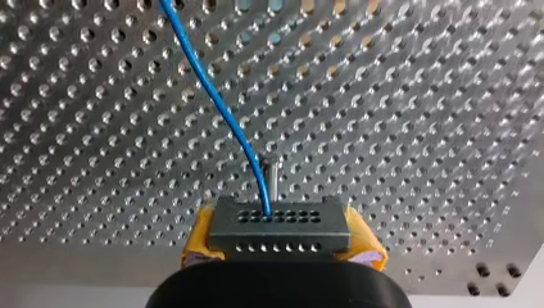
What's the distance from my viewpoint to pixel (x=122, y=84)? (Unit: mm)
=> 270 mm.
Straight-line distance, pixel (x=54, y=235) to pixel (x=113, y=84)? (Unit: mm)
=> 176 mm.
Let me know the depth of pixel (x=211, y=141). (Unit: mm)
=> 297 mm.
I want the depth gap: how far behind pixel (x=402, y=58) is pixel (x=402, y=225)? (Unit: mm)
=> 91 mm.
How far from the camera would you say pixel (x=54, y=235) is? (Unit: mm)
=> 359 mm.
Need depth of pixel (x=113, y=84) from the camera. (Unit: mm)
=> 270 mm.
